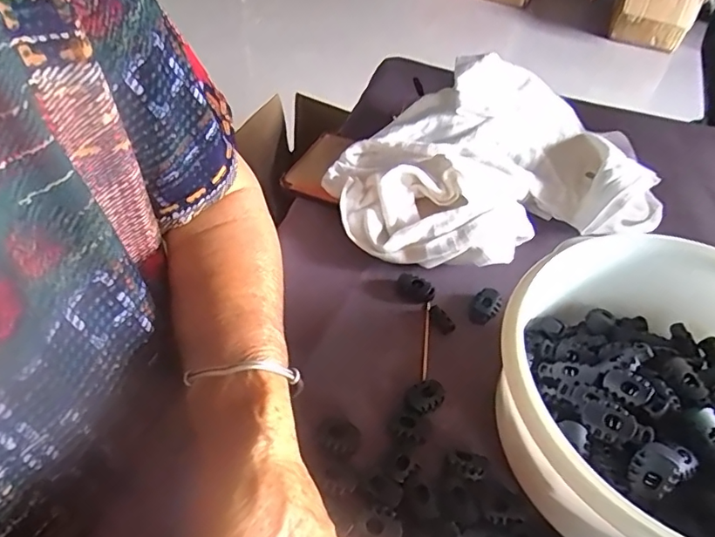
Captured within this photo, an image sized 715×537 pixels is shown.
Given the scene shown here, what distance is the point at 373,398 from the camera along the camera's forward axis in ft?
0.948

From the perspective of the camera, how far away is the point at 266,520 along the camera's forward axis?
0.183m

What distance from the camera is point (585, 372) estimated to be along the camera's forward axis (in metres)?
0.263

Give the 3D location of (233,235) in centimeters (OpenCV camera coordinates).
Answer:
(-7.1, -1.9, 29.7)

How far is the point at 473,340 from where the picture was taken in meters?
0.318

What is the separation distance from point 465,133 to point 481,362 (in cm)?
17.7

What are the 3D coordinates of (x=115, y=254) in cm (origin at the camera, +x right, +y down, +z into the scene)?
(-11.5, -0.6, 24.6)

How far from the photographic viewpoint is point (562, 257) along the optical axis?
0.876 feet

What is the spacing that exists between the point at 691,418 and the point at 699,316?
0.080m

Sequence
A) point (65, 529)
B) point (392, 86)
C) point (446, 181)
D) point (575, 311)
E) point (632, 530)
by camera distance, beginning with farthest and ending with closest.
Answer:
point (392, 86), point (446, 181), point (575, 311), point (65, 529), point (632, 530)

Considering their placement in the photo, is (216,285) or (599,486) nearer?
(599,486)

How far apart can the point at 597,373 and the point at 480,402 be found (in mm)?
64

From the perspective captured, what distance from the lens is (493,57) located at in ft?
1.339

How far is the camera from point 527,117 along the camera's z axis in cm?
39.5

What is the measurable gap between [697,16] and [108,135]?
189.9cm

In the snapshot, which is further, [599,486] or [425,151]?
[425,151]

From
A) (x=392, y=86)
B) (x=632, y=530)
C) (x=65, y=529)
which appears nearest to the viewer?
(x=632, y=530)

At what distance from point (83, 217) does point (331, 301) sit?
152mm

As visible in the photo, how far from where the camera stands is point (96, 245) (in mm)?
238

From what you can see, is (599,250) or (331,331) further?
(331,331)

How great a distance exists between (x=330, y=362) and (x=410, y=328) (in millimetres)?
56

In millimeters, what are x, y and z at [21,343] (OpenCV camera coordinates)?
(-135, 30, 208)

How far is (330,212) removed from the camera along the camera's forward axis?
1.257 ft
